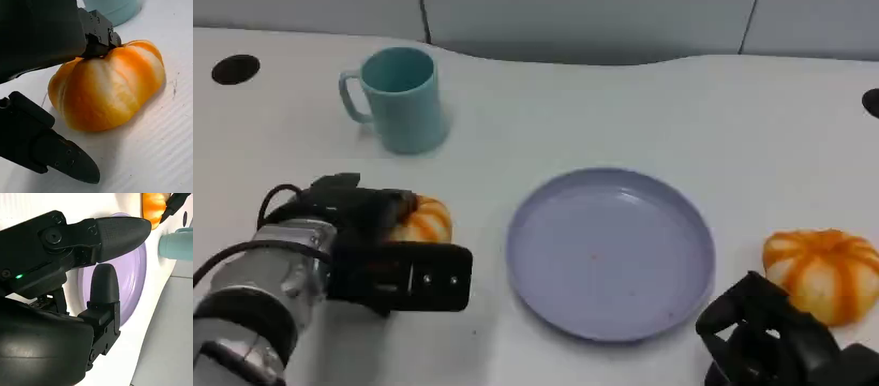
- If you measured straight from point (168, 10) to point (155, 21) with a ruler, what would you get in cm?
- 2.3cm
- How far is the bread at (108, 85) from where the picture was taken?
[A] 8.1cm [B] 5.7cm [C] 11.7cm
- C
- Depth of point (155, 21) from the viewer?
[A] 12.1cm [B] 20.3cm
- B
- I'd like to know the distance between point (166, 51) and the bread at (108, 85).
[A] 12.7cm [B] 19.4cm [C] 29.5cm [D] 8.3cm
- D
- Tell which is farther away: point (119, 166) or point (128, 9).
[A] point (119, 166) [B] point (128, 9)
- B
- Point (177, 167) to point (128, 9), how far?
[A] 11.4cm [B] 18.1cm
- B
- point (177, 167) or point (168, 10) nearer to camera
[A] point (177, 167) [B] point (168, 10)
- A
